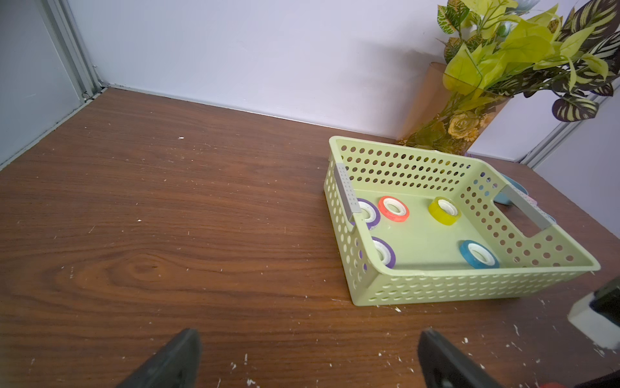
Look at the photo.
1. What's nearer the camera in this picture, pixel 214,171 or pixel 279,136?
pixel 214,171
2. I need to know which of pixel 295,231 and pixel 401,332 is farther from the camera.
pixel 295,231
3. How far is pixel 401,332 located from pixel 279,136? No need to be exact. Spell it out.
thirty-eight centimetres
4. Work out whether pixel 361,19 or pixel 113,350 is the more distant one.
pixel 361,19
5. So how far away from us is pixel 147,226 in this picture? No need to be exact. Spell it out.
twenty-five centimetres
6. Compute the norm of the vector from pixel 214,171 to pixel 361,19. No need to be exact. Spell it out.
forty-one centimetres
